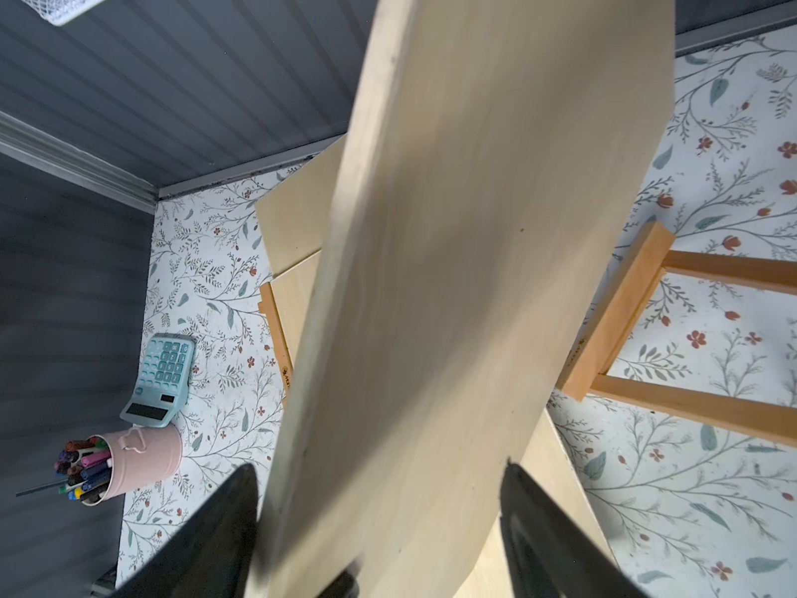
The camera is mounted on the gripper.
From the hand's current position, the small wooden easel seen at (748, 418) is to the right.
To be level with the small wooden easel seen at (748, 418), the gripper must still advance 9.8 centimetres.
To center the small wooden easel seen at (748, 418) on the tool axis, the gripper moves 23.3 centimetres to the right and 7.4 centimetres down.
